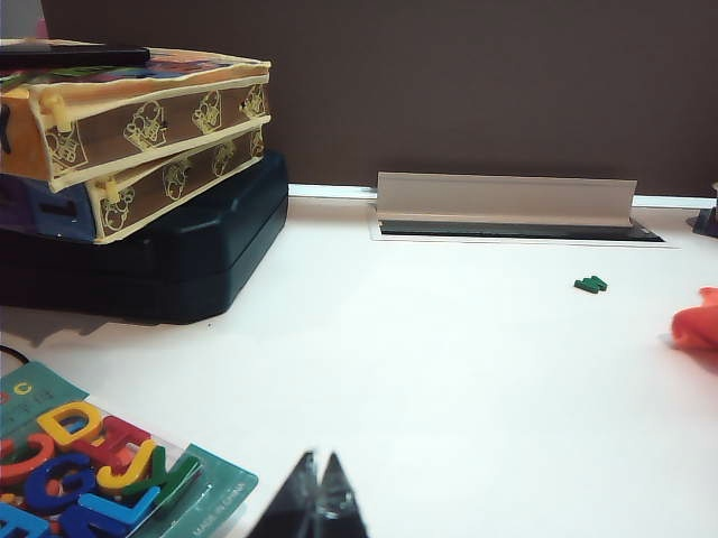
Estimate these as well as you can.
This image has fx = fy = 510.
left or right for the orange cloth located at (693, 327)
Right
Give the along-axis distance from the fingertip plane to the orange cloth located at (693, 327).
About 29.4cm
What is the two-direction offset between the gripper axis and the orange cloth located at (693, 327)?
Right by 28.2cm; down by 17.4cm
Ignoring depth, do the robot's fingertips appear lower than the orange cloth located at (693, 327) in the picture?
Yes
